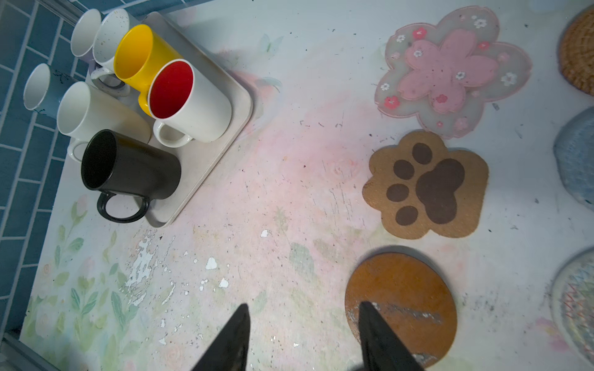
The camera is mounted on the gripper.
[request] What is the depth value of the surface at 361,256, in m?
[reply] Roughly 0.256 metres.
[request] I'm trying to figure out if the surface at 299,254 or the surface at 410,249 is closer to the camera. Which?
[reply] The surface at 410,249 is closer.
[request] depth from camera for the surface at 305,151
(in m)
[reply] It's roughly 0.303 metres from the lens.
